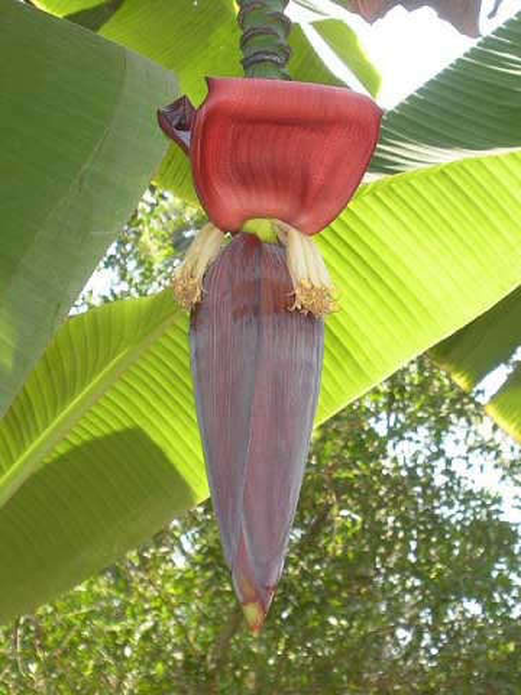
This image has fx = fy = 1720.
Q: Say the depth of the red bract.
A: Approximately 1035 millimetres
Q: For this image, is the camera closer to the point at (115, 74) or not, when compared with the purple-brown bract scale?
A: Nope
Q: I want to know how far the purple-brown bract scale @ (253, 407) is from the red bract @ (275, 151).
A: Approximately 156 millimetres
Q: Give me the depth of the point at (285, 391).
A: Approximately 1017 millimetres
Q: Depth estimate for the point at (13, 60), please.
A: Approximately 1362 millimetres
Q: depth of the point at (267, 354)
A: Approximately 1023 millimetres
